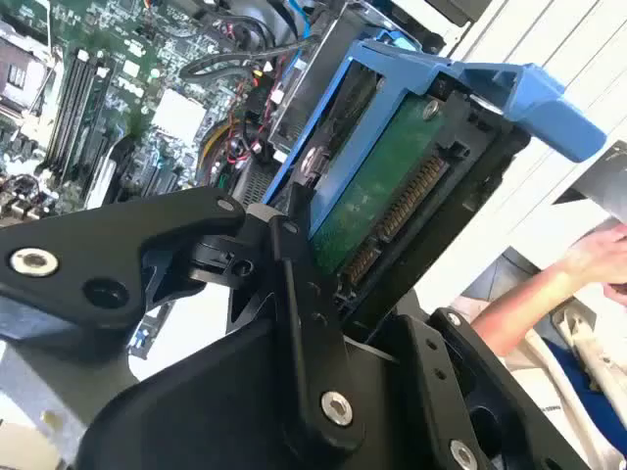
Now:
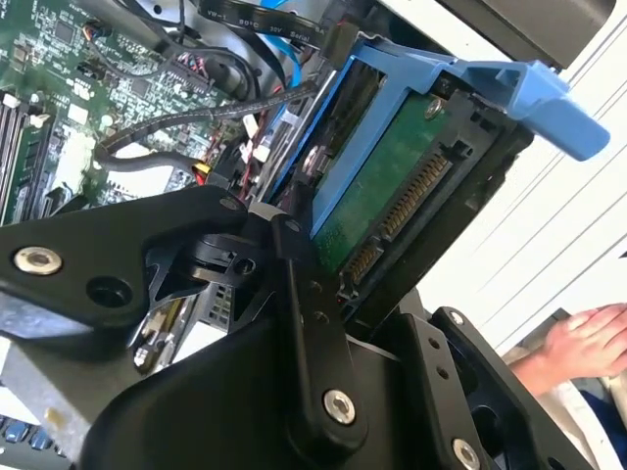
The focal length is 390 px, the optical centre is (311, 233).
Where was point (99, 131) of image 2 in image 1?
[147, 83]
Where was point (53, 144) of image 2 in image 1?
[110, 93]
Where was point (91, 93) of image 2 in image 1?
[143, 51]
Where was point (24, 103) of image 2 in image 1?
[93, 57]
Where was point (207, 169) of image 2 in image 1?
[256, 74]
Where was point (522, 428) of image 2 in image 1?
on the gripper
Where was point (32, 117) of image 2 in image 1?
[99, 69]
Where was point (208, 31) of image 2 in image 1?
[237, 4]
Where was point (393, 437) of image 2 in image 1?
on the gripper
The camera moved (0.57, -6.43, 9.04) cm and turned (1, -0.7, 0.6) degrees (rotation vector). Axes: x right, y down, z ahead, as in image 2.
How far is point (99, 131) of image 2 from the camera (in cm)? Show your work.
Match in image 1: (147, 83)
Lens distortion: small
With the camera's turn undone = (147, 83) rotated by (-1, 0.7, -0.6) degrees = (152, 93)
Shift in x = 152 − 99 = 53 px
Pixels from centre = 152 − 311 = -159 px
Depth = (focal length × move right − pixels from centre × move ahead) ÷ shift = (390 × 0.57 − (-159) × 9.04) ÷ 53 = (222.3 − (-1437.36)) ÷ 53 = 1659.66 ÷ 53 = 31.3 cm
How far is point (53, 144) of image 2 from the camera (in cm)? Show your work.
Match in image 1: (110, 93)
Lens distortion: small
With the camera's turn undone = (110, 93) rotated by (-1, 0.7, -0.6) degrees = (116, 104)
Shift in x = 116 − 53 = 63 px
Pixels from centre = 116 − 311 = -195 px
Depth = (focal length × move right − pixels from centre × move ahead) ÷ shift = (390 × 0.57 − (-195) × 9.04) ÷ 63 = (222.3 − (-1762.8)) ÷ 63 = 1985.1 ÷ 63 = 31.5 cm
